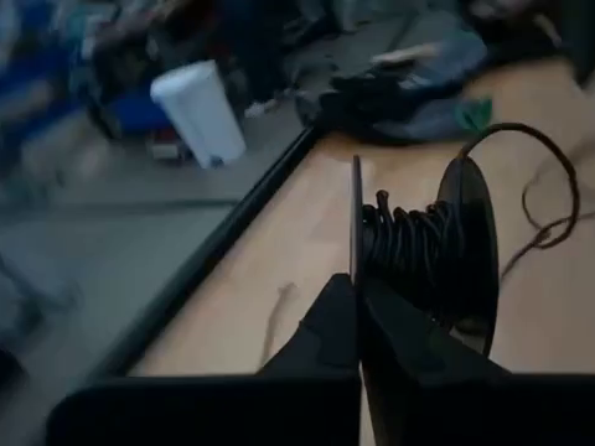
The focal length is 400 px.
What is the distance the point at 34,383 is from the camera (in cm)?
168.5

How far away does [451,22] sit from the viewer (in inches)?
128.21

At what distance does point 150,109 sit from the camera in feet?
9.67

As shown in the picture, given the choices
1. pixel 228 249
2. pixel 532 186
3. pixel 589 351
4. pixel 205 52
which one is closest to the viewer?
pixel 589 351

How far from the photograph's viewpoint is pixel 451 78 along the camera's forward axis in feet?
1.62

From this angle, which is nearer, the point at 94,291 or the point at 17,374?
the point at 17,374

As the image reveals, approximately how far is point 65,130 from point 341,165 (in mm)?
4162

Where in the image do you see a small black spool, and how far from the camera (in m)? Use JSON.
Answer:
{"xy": [448, 254], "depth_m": 0.128}

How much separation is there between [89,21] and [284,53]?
1598mm

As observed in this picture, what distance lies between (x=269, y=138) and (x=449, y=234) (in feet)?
9.40

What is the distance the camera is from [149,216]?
2628mm

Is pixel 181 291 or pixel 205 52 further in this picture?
pixel 205 52

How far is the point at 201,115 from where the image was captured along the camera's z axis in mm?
2615

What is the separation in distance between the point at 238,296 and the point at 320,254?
0.08 metres

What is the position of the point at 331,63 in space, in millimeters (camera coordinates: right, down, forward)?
(319, -1468, 3691)

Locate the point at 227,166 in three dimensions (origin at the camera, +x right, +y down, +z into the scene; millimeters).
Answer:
(-472, -384, 2788)

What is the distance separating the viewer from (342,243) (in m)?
0.35

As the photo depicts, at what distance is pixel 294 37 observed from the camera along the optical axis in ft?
11.27
